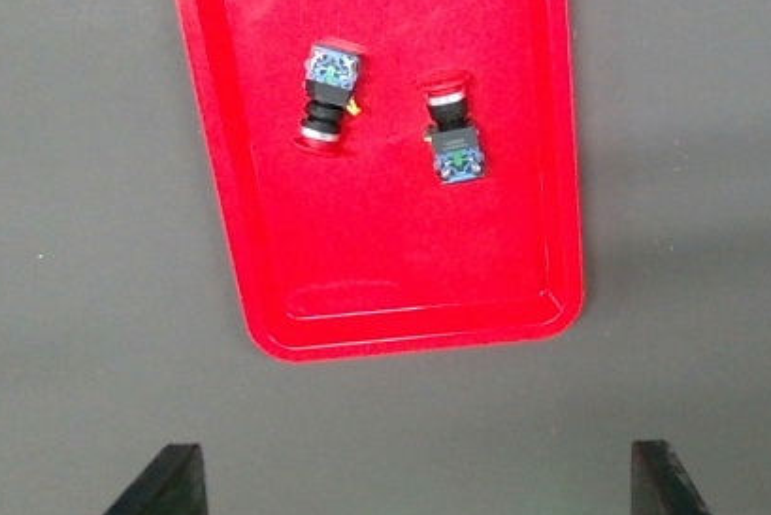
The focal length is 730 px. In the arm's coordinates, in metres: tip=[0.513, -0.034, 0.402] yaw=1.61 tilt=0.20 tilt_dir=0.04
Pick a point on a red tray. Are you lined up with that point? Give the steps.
Red tray: at (368, 257)
Spot straight below the gripper: (452, 151)
Offset right in the picture ~ -0.071 m
Offset up in the picture ~ -0.090 m
Picture right, in the arm's axes = (cos(yaw), sin(yaw)) = (cos(1.61), sin(1.61)) = (-0.039, 0.999)
Picture up, in the arm's axes = (-sin(yaw), cos(yaw)) = (-0.999, -0.039)
Move = offset right * picture right + offset up * picture up = -0.071 * (-0.039, 0.999) + (-0.090) * (-0.999, -0.039) = (0.093, -0.067) m
Target = tip + move = (0.513, -0.034) + (0.093, -0.067) = (0.606, -0.101) m
Length of the move = sqrt(0.093**2 + (-0.067)**2) = 0.115 m
Lined up (within 0.02 m)? 0.115 >= 0.02, so no
